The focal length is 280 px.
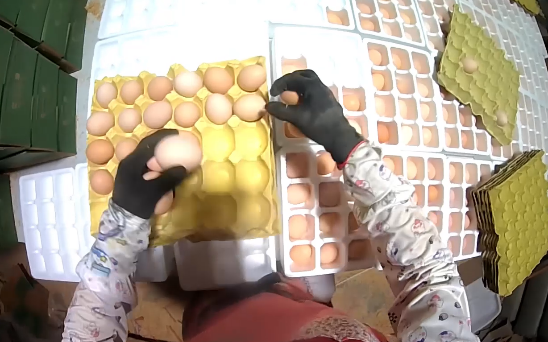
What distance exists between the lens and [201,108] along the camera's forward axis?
1.331 ft

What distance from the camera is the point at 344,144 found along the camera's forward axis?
30.6 cm

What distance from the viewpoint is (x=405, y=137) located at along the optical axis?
1.738ft

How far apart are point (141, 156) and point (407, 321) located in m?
0.363

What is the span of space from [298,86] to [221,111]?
128 millimetres

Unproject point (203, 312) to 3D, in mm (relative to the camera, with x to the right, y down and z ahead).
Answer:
(-125, 249, 429)

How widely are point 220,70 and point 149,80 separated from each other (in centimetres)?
11.8

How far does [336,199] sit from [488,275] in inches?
18.97

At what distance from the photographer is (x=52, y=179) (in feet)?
1.458

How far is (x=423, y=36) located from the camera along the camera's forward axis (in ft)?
1.791

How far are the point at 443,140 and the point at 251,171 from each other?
44.4 centimetres

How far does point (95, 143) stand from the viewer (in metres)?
0.375

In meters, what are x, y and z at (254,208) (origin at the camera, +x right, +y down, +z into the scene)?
(-0.029, 0.056, 0.409)

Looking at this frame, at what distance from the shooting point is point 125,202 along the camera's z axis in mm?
268

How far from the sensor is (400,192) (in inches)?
11.74

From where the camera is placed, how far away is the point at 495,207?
45.7 centimetres

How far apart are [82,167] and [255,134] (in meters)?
0.353

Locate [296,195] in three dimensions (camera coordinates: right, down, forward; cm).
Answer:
(4.4, 4.6, 52.2)
